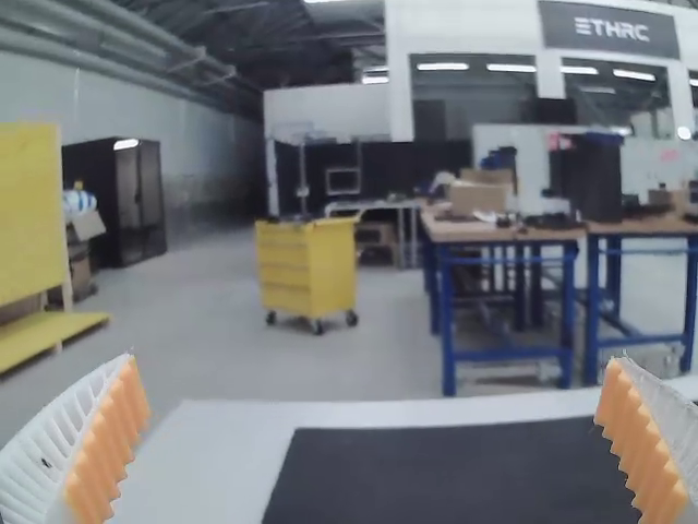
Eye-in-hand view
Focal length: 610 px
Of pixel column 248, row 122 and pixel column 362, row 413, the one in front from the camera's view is pixel column 362, row 413.
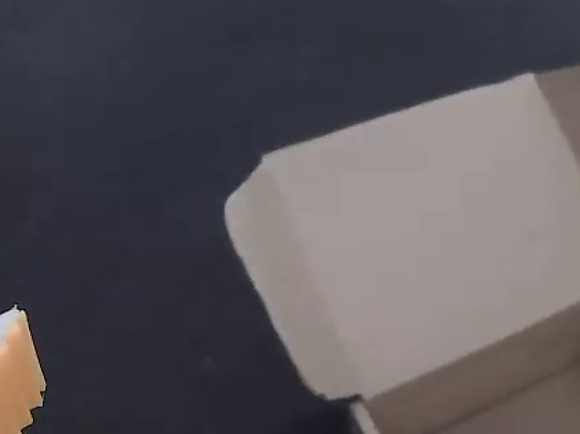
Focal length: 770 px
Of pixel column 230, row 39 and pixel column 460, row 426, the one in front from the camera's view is pixel column 460, row 426.
